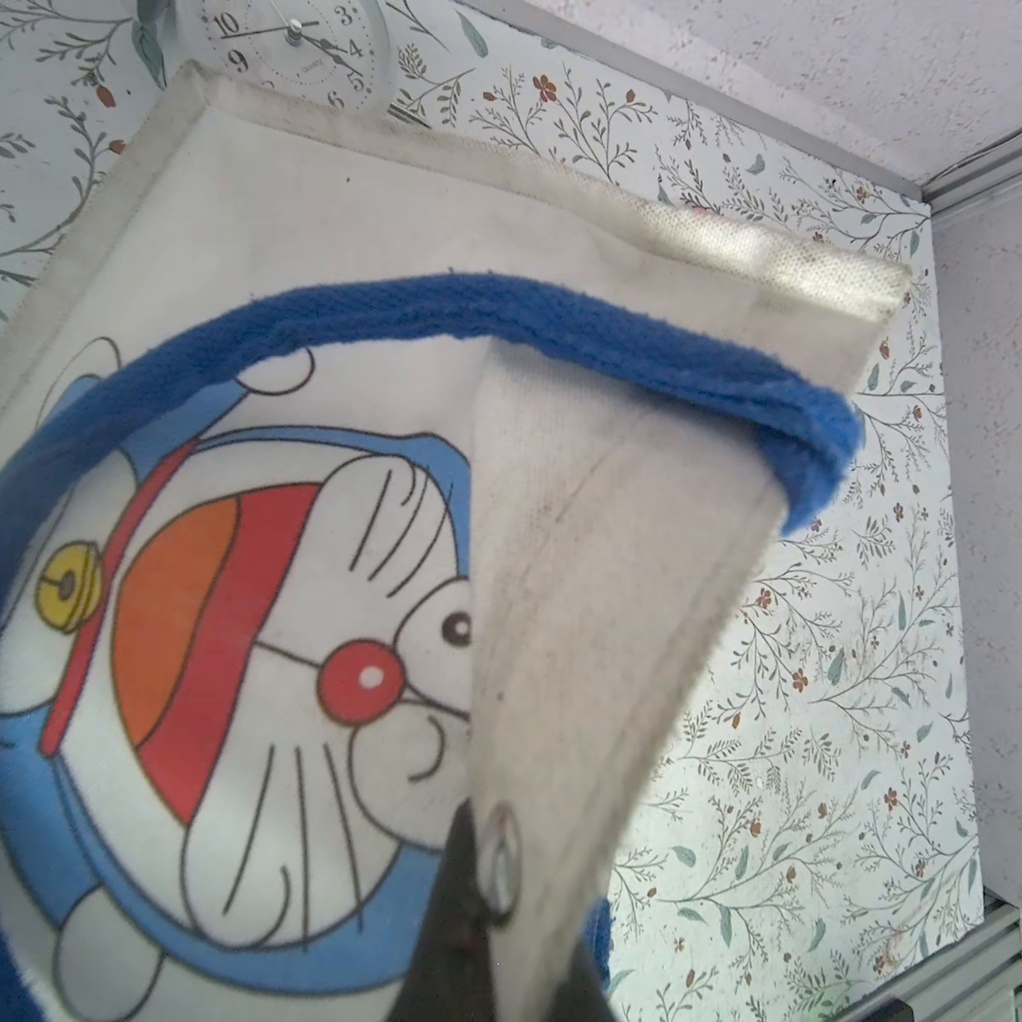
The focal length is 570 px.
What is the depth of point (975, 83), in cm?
52.2
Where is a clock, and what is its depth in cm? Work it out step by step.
Position in the image: (309, 48)
Edges: (189, 55), (389, 55)
Span in pixels = 389 - 189 = 200 px
True span ≈ 9.7 cm
Depth = focal length × true span / span in pixels = 570 × 9.7 / 200 = 27.6 cm
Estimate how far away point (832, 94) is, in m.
0.527
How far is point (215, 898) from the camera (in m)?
0.109
